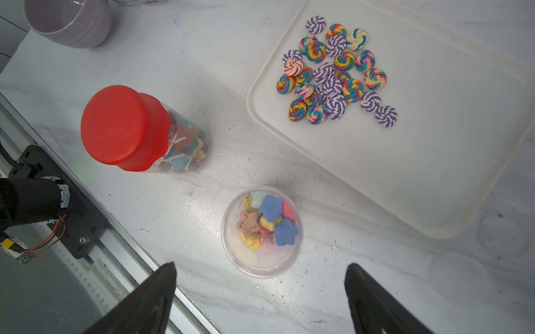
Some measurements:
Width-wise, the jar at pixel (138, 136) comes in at 6.7 cm.
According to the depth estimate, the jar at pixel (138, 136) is 15.6 cm from the camera.
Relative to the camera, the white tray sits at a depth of 23.4 cm.
